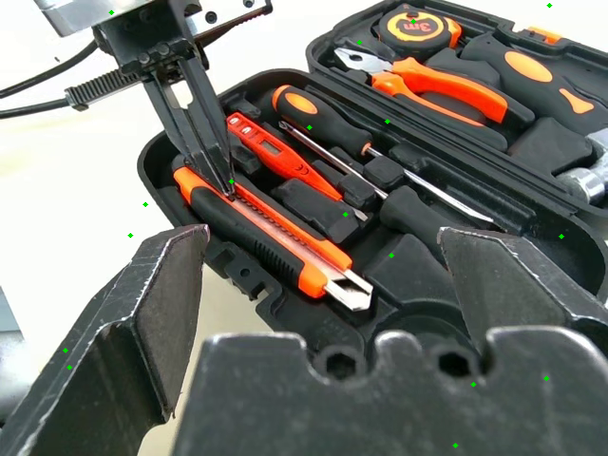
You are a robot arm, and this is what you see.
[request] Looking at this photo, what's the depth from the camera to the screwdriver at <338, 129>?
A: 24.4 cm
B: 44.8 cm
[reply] A
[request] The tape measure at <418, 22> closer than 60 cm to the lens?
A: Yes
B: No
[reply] A
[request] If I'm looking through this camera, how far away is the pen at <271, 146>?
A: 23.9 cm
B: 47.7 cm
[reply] A
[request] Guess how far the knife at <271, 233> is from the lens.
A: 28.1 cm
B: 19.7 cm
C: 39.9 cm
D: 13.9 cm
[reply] B
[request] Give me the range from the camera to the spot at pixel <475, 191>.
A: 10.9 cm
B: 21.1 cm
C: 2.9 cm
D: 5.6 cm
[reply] B
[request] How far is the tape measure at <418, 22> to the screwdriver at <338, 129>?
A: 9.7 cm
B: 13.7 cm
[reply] B
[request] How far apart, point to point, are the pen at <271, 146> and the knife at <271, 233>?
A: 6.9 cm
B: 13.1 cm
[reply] A
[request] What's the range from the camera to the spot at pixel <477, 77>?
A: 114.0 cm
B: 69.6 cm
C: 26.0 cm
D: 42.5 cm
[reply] C
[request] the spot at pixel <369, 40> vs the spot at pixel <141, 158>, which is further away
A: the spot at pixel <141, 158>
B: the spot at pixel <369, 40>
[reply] B
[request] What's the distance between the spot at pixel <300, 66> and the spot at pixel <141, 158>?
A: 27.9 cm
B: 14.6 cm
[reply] B
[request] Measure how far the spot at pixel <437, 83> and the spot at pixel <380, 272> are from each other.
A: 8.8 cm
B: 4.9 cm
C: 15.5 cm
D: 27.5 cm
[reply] C
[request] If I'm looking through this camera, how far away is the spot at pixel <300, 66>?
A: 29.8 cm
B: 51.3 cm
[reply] A
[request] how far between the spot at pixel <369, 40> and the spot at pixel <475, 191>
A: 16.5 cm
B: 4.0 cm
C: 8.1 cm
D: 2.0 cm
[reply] A
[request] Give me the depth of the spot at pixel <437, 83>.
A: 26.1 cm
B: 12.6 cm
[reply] A
